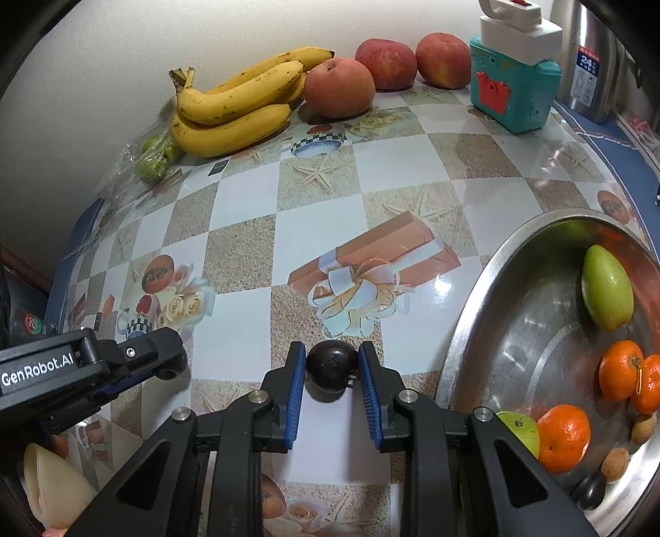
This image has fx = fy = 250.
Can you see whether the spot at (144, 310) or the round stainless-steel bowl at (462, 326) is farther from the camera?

The spot at (144, 310) is further.

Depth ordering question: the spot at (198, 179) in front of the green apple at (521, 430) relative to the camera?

No.

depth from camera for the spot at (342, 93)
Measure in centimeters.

About 18.3 centimeters from the camera.

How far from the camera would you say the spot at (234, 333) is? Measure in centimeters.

It's roughly 15.7 centimeters from the lens.

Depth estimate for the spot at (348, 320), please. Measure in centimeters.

It's about 14.1 centimeters away.

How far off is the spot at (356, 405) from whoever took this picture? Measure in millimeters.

The depth is 122 millimeters.

